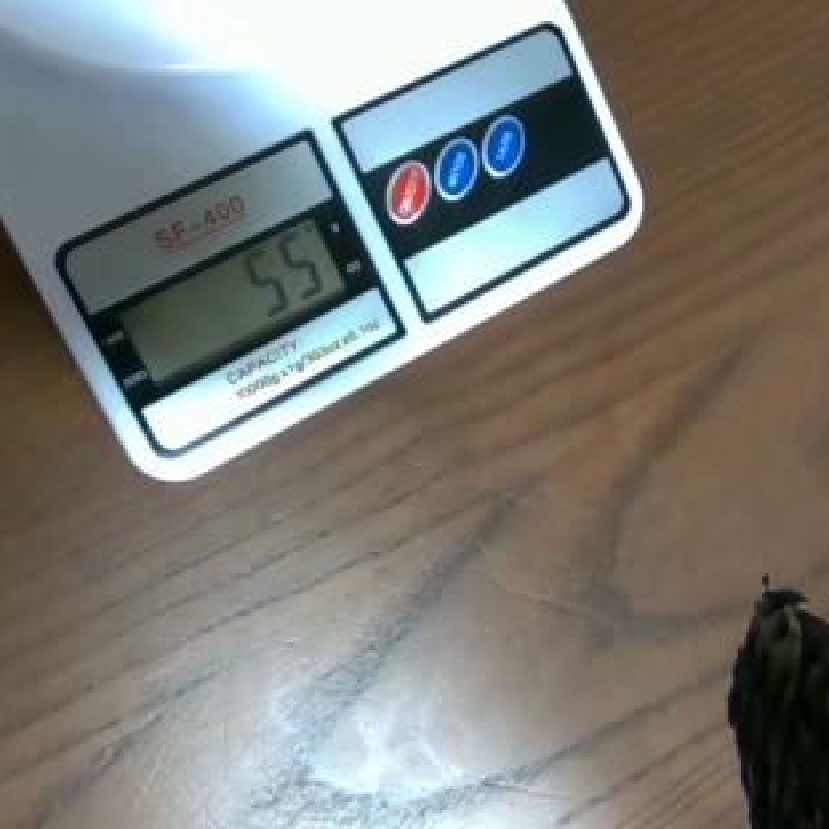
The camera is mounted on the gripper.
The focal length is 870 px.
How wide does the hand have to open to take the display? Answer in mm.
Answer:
approx. 19 millimetres
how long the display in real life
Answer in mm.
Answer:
approx. 51 millimetres
